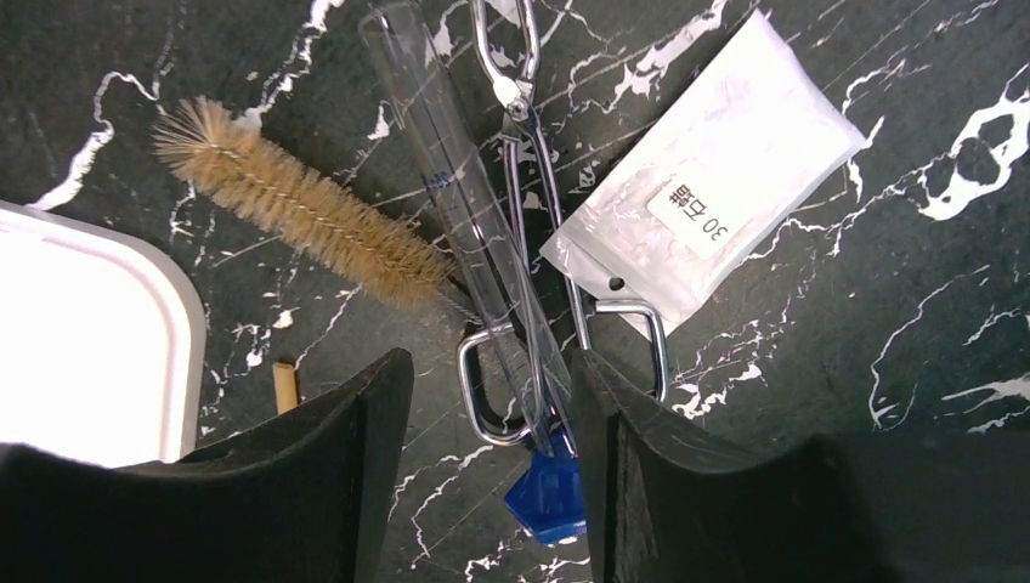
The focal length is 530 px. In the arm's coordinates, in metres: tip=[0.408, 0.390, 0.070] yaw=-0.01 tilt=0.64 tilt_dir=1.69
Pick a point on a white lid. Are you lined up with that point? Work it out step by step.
White lid: at (101, 321)
Going straight down, the gripper lands at: (500, 327)
Offset right in the picture ≈ -0.152 m
Offset up in the picture ≈ -0.003 m
Picture right, in the arm's axes = (cos(yaw), sin(yaw)) = (cos(-0.01), sin(-0.01)) = (1.000, -0.010)
Picture up, in the arm's axes = (-sin(yaw), cos(yaw)) = (0.010, 1.000)
Move = offset right × picture right + offset up × picture up = -0.152 × (1.000, -0.010) + (-0.003) × (0.010, 1.000) = (-0.152, -0.001) m
New position = tip + move = (0.408, 0.390) + (-0.152, -0.001) = (0.256, 0.389) m
Length of the move = √((-0.152)² + (-0.001)²) = 0.152 m
Lined up (within 0.02 m)? 0.152 ≥ 0.02, so no
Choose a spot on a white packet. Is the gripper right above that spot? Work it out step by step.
White packet: at (752, 139)
Going straight down, the gripper lands at: (500, 327)
Offset right in the picture ≈ 0.080 m
Offset up in the picture ≈ 0.062 m
Picture right, in the arm's axes = (cos(yaw), sin(yaw)) = (cos(-0.01), sin(-0.01)) = (1.000, -0.010)
Picture up, in the arm's axes = (-sin(yaw), cos(yaw)) = (0.010, 1.000)
Move = offset right × picture right + offset up × picture up = 0.080 × (1.000, -0.010) + 0.062 × (0.010, 1.000) = (0.081, 0.061) m
New position = tip + move = (0.408, 0.390) + (0.081, 0.061) = (0.489, 0.451) m
Length of the move = √(0.081² + 0.061²) = 0.101 m
Lined up (within 0.02 m)? 0.101 ≥ 0.02, so no
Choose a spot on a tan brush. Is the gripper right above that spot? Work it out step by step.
Tan brush: at (255, 181)
Going straight down, the gripper lands at: (500, 327)
Offset right in the picture ≈ -0.075 m
Offset up in the picture ≈ 0.049 m
Picture right, in the arm's axes = (cos(yaw), sin(yaw)) = (cos(-0.01), sin(-0.01)) = (1.000, -0.010)
Picture up, in the arm's axes = (-sin(yaw), cos(yaw)) = (0.010, 1.000)
Move = offset right × picture right + offset up × picture up = -0.075 × (1.000, -0.010) + 0.049 × (0.010, 1.000) = (-0.075, 0.050) m
New position = tip + move = (0.408, 0.390) + (-0.075, 0.050) = (0.333, 0.440) m
Length of the move = √((-0.075)² + 0.050²) = 0.090 m
Lined up (within 0.02 m)? 0.090 ≥ 0.02, so no
